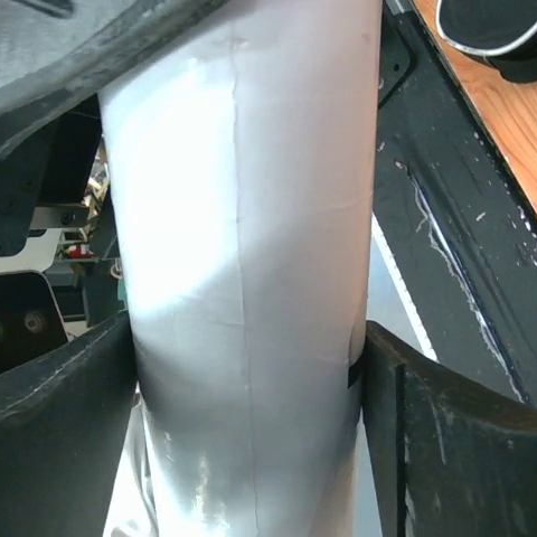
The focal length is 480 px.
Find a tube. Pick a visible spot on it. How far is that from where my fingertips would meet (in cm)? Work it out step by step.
Where the fingertips would meet: at (247, 324), depth ~ 14.9 cm
Tube: at (241, 120), depth ~ 8.6 cm
Forward = object depth - fingertip depth = 8.6 - 14.9 = -6.3 cm
Right of the fingertips ~ 0.1 cm
Down from the fingertips ~ -4.4 cm
Total distance = sqrt(forward**2 + right**2 + down**2) = sqrt((-6.3)**2 + 0.1**2 + (-4.4)**2) = 7.7 cm
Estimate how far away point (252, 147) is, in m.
0.088
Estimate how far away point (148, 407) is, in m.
0.125
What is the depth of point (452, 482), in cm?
7.1
